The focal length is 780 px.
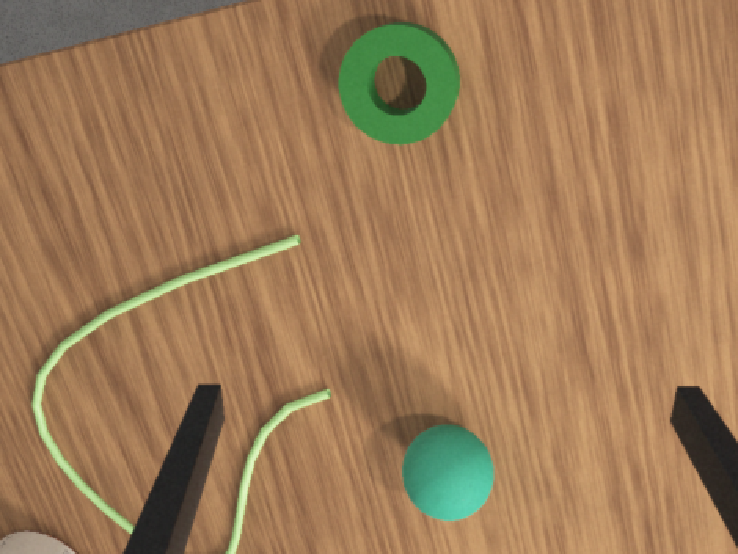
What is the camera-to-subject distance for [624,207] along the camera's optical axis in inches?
17.00

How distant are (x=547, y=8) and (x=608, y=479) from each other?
29.4 centimetres

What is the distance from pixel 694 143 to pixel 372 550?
349 millimetres

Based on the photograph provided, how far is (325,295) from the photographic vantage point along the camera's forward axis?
492 millimetres

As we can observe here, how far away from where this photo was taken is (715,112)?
402mm

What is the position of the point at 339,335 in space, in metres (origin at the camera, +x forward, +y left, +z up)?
(0.501, 0.018, -0.037)

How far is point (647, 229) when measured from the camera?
434 millimetres

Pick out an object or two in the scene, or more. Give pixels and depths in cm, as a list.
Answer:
- ball (448, 473): 46.2 cm

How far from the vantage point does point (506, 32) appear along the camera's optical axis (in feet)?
1.338

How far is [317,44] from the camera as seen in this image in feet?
1.416

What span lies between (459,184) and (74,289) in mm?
270

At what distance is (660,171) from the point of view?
420 millimetres

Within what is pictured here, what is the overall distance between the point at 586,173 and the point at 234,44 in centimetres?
21.3

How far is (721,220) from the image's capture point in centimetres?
42.3

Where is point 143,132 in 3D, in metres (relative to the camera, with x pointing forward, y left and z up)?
(0.475, 0.137, 0.088)
